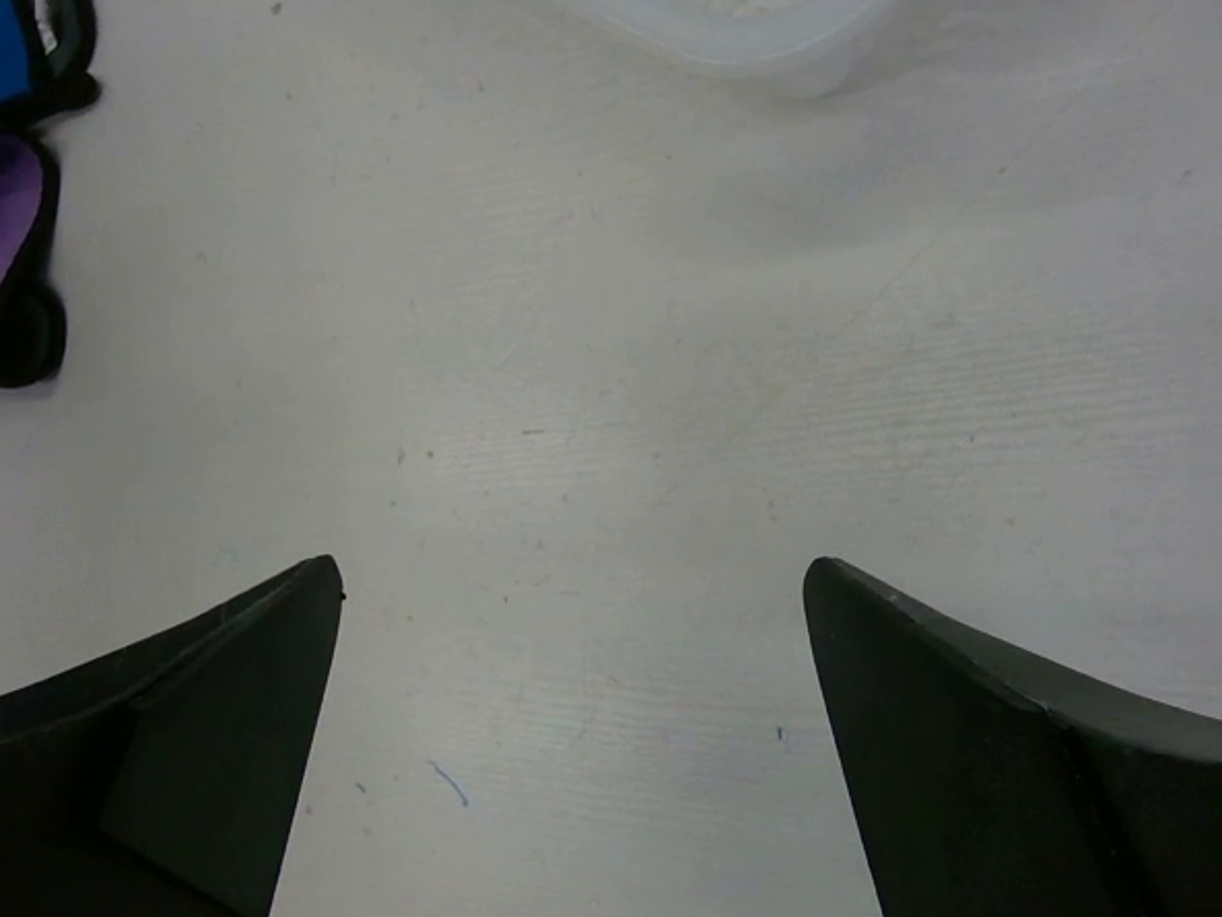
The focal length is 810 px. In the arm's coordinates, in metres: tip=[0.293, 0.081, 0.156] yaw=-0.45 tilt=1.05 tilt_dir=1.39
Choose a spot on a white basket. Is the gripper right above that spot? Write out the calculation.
White basket: at (771, 25)
Spot straight below the gripper: (753, 576)
Offset right in the picture ~ 0.033 m
Offset up in the picture ~ 0.123 m
Picture right, in the arm's axes = (cos(yaw), sin(yaw)) = (cos(-0.45), sin(-0.45)) = (0.900, -0.435)
Picture up, in the arm's axes = (-sin(yaw), cos(yaw)) = (0.435, 0.900)
Move = offset right * picture right + offset up * picture up = 0.033 * (0.900, -0.435) + 0.123 * (0.435, 0.900) = (0.083, 0.096) m
New position = tip + move = (0.293, 0.081) + (0.083, 0.096) = (0.376, 0.177) m
Length of the move = sqrt(0.083**2 + 0.096**2) = 0.127 m
Lined up (within 0.02 m)? 0.127 >= 0.02, so no
